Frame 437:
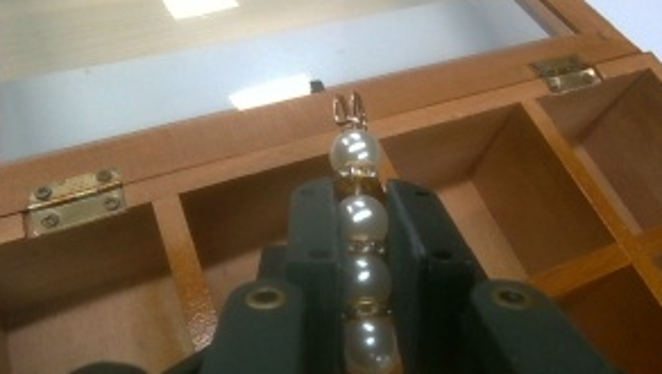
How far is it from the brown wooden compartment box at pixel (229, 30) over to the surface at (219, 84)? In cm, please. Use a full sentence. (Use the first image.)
In the real scene, the brown wooden compartment box at pixel (229, 30) and the surface at (219, 84) are separated by 5 centimetres, point to point.
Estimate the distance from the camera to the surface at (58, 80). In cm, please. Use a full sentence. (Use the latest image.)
From the lens, the surface at (58, 80) is about 20 centimetres away.
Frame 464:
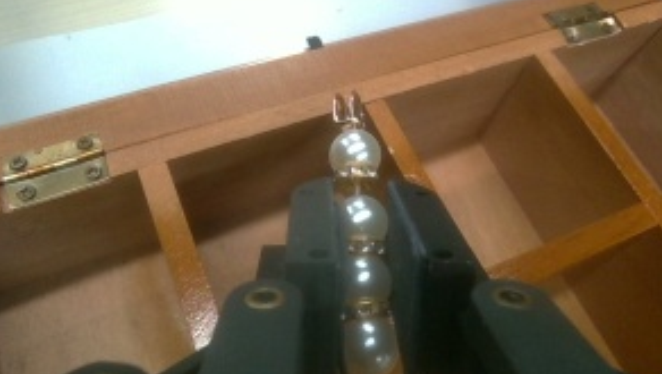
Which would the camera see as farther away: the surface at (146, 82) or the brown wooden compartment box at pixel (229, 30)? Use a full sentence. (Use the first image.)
Looking at the surface at (146, 82) and the brown wooden compartment box at pixel (229, 30), the one further back is the brown wooden compartment box at pixel (229, 30).
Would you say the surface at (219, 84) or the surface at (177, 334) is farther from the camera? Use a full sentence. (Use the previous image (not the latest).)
Of the two, the surface at (219, 84) and the surface at (177, 334), the farther is the surface at (219, 84).
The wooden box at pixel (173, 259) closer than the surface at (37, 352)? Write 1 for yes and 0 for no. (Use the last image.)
1
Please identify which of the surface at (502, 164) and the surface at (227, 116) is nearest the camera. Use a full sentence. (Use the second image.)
For the surface at (502, 164) versus the surface at (227, 116), closer to the camera is the surface at (227, 116).
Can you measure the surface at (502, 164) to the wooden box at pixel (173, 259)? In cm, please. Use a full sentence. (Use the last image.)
The direct distance between the surface at (502, 164) and the wooden box at pixel (173, 259) works out to 13 centimetres.
